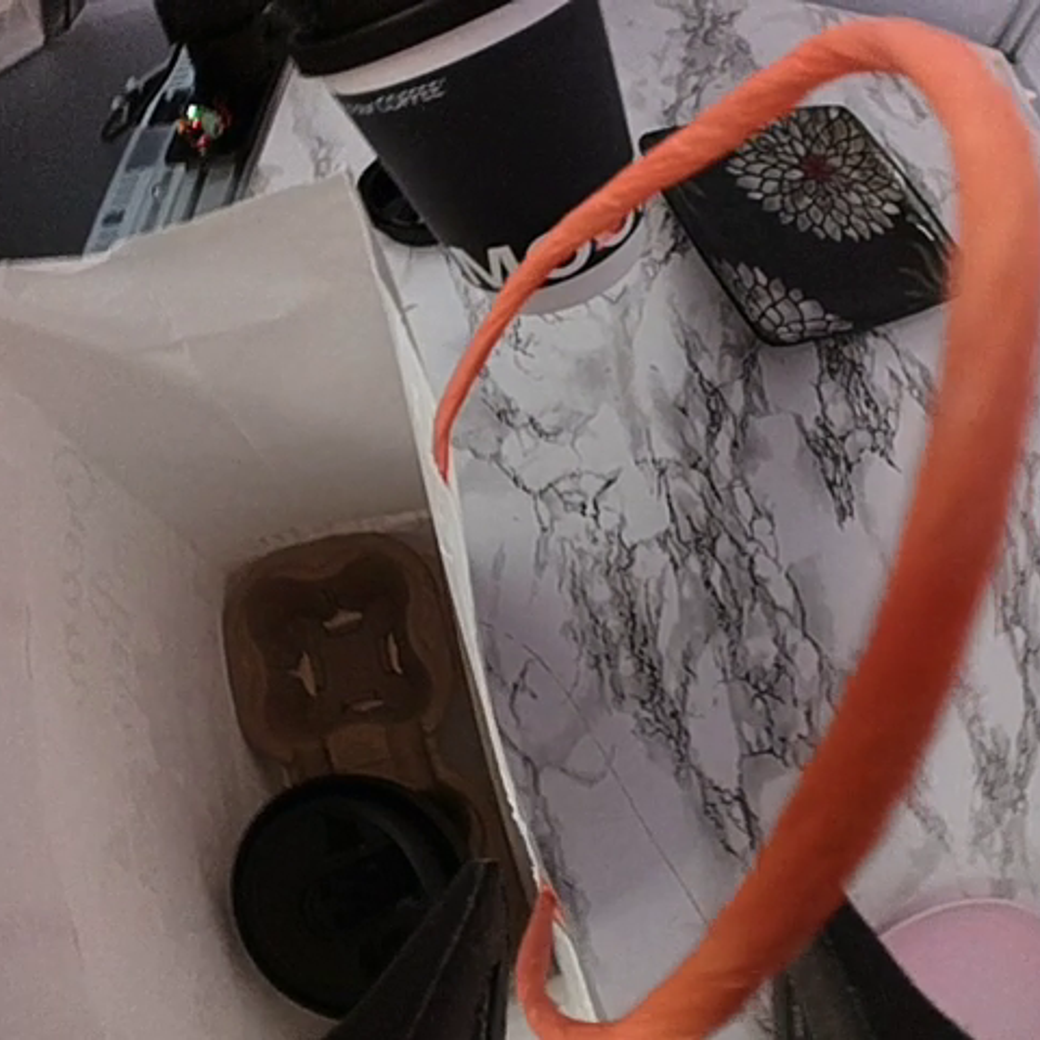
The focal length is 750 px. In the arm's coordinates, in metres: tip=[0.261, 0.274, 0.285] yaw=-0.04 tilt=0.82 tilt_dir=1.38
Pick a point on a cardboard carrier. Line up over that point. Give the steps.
Cardboard carrier: pixel (345, 640)
Where the gripper would land: (544, 812)
Offset right in the image ≈ -0.103 m
Offset up in the image ≈ 0.082 m
Image right, in the arm's axes = (cos(yaw), sin(yaw)) = (cos(-0.04), sin(-0.04)) = (0.999, -0.040)
Image up, in the arm's axes = (-sin(yaw), cos(yaw)) = (0.040, 0.999)
Move = offset right · image right + offset up · image up = -0.103 · (0.999, -0.040) + 0.082 · (0.040, 0.999) = (-0.100, 0.086) m
Target = tip + move = (0.261, 0.274) + (-0.100, 0.086) = (0.161, 0.360) m
Distance to move = √((-0.100)² + 0.086²) = 0.132 m
Lined up already (within 0.02 m)? 0.132 ≥ 0.02, so no
